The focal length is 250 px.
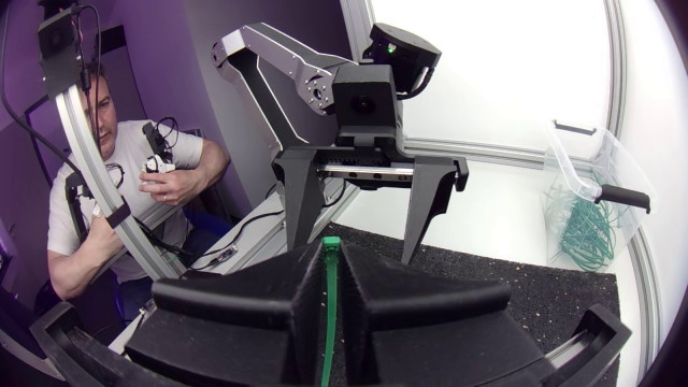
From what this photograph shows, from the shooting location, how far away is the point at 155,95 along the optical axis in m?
1.511

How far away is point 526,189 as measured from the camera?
1.448 ft

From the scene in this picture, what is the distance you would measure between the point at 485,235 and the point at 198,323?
1.500 feet

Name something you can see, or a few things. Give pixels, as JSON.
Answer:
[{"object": "tie", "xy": [330, 290]}]

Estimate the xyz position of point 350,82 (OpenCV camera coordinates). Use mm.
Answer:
(12, -69, 161)

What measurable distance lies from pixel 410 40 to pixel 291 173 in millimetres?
163

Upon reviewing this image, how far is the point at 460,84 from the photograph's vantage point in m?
0.549

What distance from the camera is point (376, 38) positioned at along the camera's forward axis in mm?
199

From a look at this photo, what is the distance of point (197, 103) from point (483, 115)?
4.738 ft

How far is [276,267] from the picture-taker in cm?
6.3

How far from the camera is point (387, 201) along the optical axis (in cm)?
53.3

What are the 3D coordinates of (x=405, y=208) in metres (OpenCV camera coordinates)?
(0.152, 0.056, 0.499)

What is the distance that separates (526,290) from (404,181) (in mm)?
281

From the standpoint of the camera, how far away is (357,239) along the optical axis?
43.5 centimetres

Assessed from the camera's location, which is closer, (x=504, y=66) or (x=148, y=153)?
(x=504, y=66)

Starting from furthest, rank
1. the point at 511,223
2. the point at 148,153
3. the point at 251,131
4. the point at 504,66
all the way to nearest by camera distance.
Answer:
the point at 251,131, the point at 148,153, the point at 504,66, the point at 511,223

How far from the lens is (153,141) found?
1.635 feet

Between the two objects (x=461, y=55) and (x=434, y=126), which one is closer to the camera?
(x=461, y=55)
